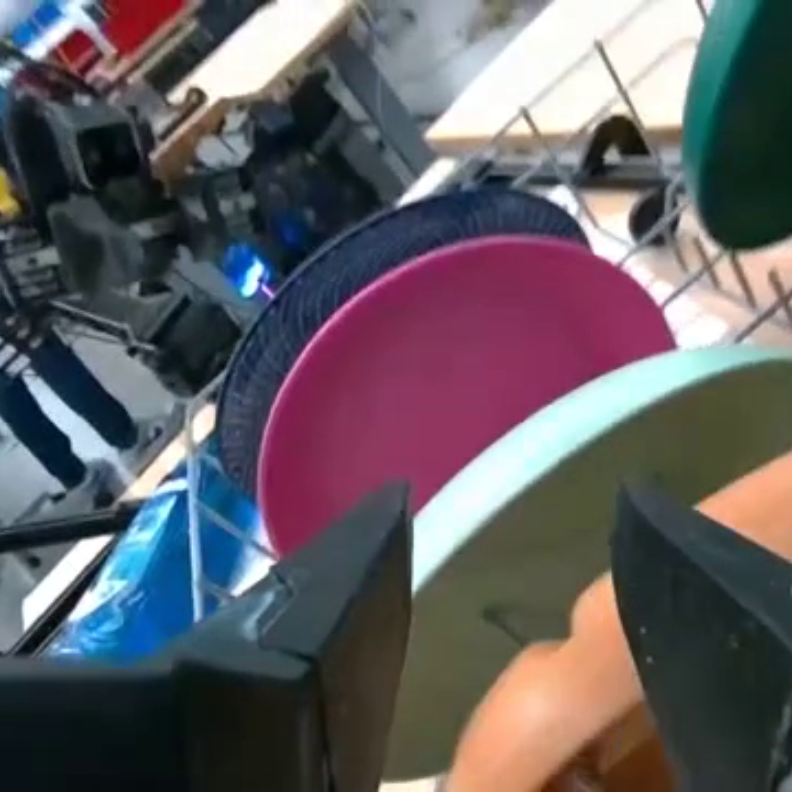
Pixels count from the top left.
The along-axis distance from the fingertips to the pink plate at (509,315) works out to 17.7 cm.
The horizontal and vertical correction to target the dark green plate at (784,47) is 11.3 cm to the right and 8.3 cm up.
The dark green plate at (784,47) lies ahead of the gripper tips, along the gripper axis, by 19.6 cm.
